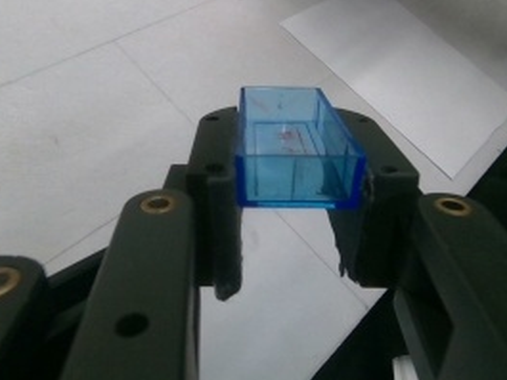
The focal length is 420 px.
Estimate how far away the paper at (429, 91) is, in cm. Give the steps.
Actual span ~ 14.7 cm
Edge pixels: (328, 0), (485, 141)
Span in the image = sqrt((485 - 328)**2 + (141 - 0)**2) = 211 px
Distance from the camera = focal length * actual span / span in the image = 420 * 14.7 / 211 = 29.3 cm
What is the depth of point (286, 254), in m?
0.197
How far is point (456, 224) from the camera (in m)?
0.074
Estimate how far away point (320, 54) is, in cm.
27.2
